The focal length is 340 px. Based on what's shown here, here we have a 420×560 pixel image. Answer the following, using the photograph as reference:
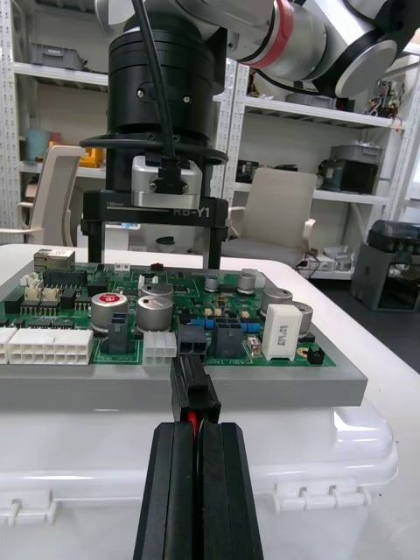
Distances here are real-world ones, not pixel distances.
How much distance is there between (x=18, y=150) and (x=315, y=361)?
2550mm

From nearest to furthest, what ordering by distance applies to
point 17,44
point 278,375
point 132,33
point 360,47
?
point 278,375 < point 132,33 < point 360,47 < point 17,44

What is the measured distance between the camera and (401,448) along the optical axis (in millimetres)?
326

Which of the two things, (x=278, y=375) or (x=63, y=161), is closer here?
(x=278, y=375)

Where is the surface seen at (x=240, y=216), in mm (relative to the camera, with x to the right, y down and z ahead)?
(213, -401, 2215)

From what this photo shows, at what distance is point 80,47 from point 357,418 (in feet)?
9.440

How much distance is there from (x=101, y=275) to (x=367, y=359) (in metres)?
0.408

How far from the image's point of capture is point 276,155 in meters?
2.883

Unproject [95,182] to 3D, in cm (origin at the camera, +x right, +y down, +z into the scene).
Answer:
(-80.5, -69.9, 247.8)

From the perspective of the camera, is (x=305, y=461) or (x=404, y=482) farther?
(x=404, y=482)

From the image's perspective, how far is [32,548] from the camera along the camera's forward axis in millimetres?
164

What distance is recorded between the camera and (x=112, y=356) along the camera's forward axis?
0.151 meters

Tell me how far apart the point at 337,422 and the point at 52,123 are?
278.9 centimetres

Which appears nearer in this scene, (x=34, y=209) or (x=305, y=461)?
(x=305, y=461)

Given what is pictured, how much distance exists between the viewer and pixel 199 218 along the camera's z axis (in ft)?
0.873

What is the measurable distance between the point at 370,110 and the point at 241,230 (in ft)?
5.343

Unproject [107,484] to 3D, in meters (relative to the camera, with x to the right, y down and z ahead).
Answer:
(-0.045, 0.092, 0.153)

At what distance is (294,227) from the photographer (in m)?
2.038

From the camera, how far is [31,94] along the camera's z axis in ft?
7.465

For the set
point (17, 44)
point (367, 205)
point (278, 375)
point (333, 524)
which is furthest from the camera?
point (367, 205)

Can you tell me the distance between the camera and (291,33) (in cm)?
33.5

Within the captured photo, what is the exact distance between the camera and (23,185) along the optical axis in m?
2.296

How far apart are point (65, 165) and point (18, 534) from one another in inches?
51.18
